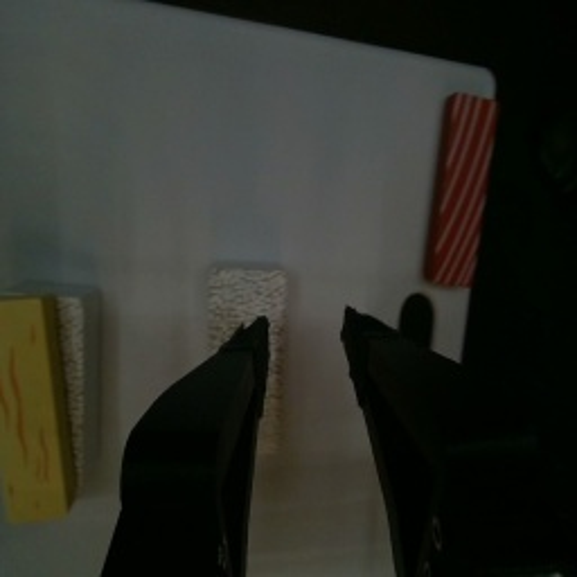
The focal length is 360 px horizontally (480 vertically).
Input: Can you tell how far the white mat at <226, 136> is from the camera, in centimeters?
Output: 18.9 centimeters
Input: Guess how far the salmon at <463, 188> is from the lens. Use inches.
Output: 8.1 inches
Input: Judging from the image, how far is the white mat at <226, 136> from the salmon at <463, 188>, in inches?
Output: 5.4 inches
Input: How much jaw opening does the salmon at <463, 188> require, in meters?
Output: 0.031 meters
